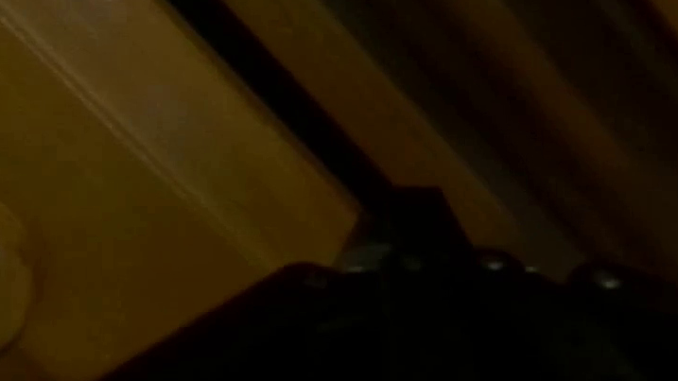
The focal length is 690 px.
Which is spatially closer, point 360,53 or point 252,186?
point 252,186

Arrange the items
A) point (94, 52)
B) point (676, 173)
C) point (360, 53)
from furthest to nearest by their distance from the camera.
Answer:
point (360, 53), point (676, 173), point (94, 52)

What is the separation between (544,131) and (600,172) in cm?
1.7

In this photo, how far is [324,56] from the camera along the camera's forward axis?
0.196 metres

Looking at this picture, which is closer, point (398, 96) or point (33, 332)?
point (33, 332)

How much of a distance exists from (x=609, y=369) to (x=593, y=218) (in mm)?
115

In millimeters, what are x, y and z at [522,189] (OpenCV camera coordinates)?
(53, -1, 208)

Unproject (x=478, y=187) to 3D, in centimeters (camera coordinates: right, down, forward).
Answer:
(4.1, -0.1, 21.0)

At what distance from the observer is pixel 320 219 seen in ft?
0.555

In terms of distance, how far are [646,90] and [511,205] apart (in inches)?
2.36

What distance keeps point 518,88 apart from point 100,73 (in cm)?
10.2

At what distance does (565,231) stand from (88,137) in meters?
0.139

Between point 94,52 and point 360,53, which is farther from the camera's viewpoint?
point 360,53

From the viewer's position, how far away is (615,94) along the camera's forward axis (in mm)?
165

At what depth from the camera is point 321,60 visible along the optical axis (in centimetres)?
19.7

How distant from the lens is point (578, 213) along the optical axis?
20.6 cm

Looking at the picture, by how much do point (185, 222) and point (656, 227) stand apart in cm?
12.0

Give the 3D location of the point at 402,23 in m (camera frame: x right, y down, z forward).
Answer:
(0.017, -0.046, 0.188)

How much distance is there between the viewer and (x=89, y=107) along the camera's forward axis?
0.155 meters

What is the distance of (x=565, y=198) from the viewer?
0.204 metres

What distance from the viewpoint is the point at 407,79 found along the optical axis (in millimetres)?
199

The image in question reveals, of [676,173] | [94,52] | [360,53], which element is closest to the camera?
[94,52]

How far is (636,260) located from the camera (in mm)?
202
